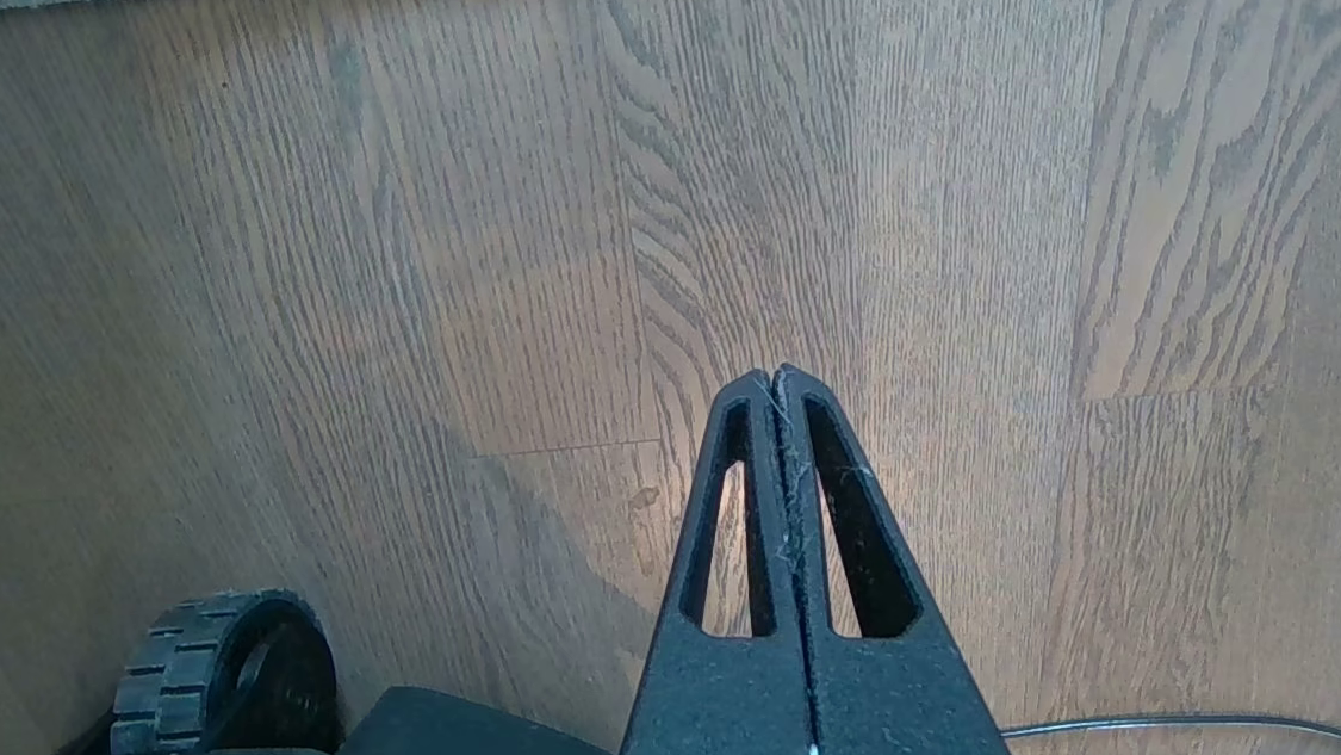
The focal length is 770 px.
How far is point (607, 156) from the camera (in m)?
0.410
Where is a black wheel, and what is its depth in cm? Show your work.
Position in the image: (228, 686)
Edges: (125, 674), (334, 670)
Size in the image = √((334 − 125)² + (674 − 670)²) = 209 px
True size ≈ 12.2 cm
Distance = focal length × true size / size in the image = 770 × 12.2 / 209 = 44.9 cm
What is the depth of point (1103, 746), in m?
0.568
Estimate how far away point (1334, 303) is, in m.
0.438
